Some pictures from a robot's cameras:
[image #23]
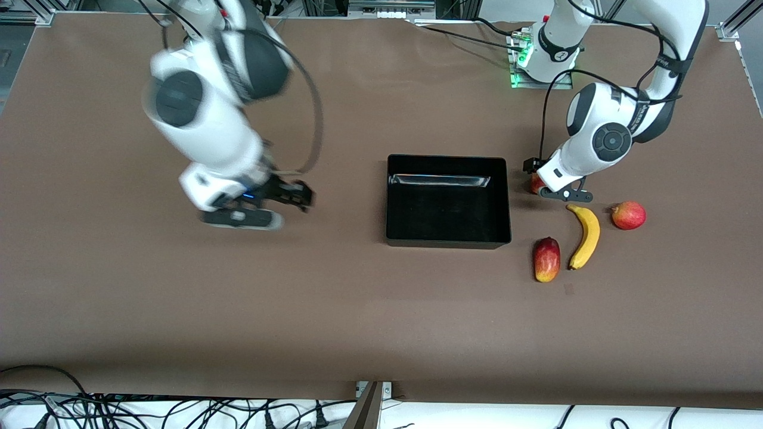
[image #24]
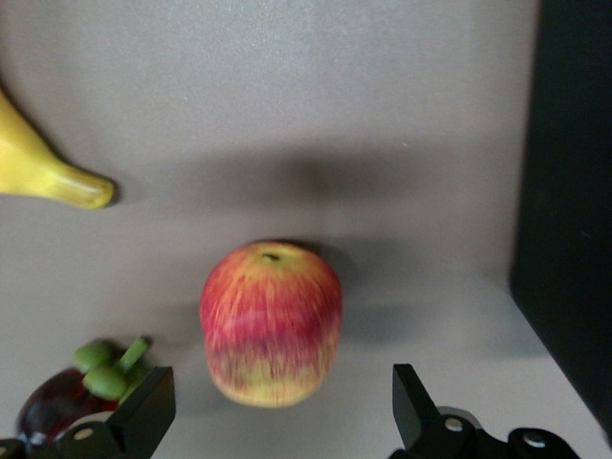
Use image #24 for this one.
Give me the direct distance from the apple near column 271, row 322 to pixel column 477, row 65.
14.6cm

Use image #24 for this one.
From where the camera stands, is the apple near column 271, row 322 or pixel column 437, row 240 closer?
the apple near column 271, row 322

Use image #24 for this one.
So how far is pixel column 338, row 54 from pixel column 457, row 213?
9.9cm

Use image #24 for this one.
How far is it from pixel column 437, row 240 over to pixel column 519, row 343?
9.0cm

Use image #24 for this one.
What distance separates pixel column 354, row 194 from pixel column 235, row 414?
17.0cm

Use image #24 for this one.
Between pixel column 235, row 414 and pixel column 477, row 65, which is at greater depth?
pixel column 235, row 414

